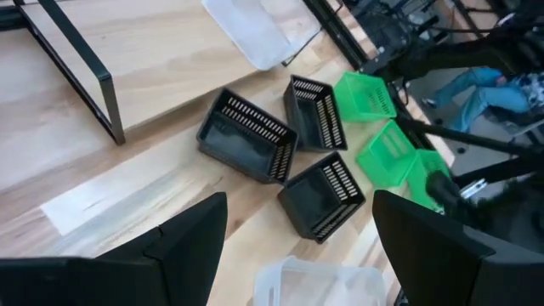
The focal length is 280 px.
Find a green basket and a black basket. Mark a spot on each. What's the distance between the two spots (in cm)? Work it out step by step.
Green basket: pixel (380, 168), depth ≈ 60.4 cm
Black basket: pixel (244, 137), depth ≈ 50.0 cm
Gap across the image ≈ 29.4 cm
Depth gap = 60.4 − 50.0 = 10.4 cm
Total distance = √(gap across the image² + depth gap²) = √(29.4² + 10.4²) = 31.2 cm
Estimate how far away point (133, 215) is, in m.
0.362
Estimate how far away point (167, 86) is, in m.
0.406
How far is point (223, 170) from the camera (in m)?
0.453
